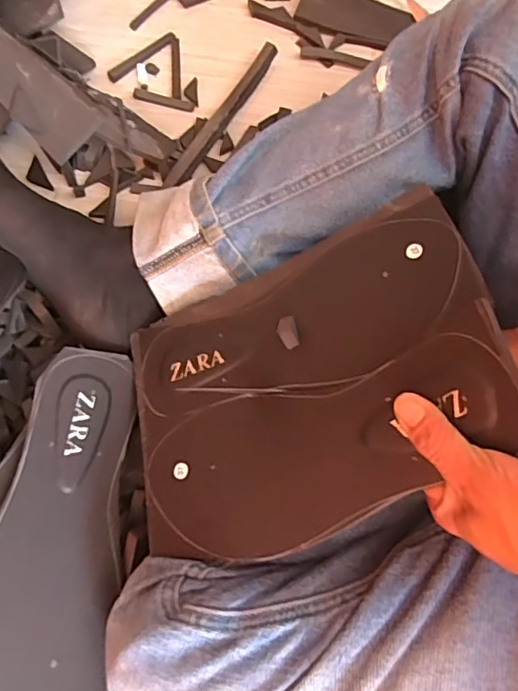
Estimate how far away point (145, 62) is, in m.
0.569
